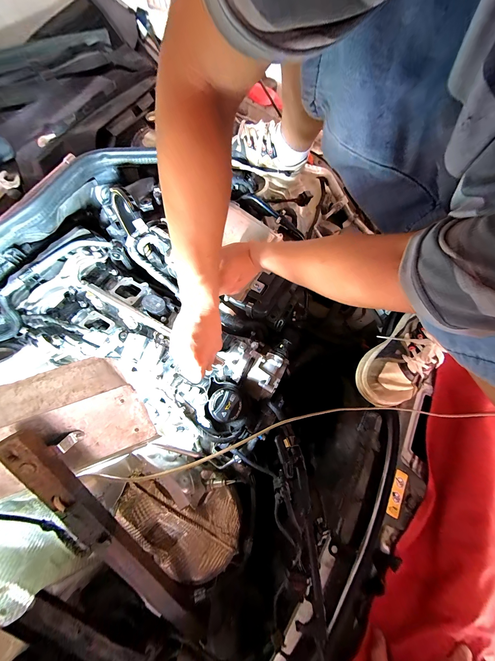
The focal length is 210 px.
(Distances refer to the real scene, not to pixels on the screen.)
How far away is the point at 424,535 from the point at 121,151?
989 mm

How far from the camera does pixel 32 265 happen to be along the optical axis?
1.429 ft

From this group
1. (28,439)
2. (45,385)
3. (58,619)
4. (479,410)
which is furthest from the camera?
(479,410)

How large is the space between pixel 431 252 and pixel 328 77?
0.21 metres

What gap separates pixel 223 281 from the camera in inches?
13.56

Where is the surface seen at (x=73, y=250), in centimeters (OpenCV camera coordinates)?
(-39.1, -17.9, 48.3)

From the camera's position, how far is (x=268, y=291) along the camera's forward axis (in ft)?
1.49

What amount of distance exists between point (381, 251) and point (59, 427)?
41.4 centimetres

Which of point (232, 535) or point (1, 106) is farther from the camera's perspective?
point (1, 106)

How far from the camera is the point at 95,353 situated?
0.40 m

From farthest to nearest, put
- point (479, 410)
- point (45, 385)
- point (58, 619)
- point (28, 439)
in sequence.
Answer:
1. point (479, 410)
2. point (58, 619)
3. point (45, 385)
4. point (28, 439)

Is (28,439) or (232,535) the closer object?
(28,439)

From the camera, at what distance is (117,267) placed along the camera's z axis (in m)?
0.52

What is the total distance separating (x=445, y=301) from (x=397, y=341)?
1.022 ft

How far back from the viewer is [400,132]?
8.80 inches

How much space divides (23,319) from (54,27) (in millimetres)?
833

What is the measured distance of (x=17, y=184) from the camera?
0.41 meters

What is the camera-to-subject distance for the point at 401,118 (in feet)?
0.70

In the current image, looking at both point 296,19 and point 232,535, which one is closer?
point 296,19

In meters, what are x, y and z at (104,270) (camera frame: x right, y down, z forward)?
(-0.339, -0.141, 0.509)

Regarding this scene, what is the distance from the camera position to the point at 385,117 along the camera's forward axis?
8.33 inches

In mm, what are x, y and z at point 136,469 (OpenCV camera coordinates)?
(-172, 215, 333)

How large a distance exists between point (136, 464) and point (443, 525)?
1.890 ft
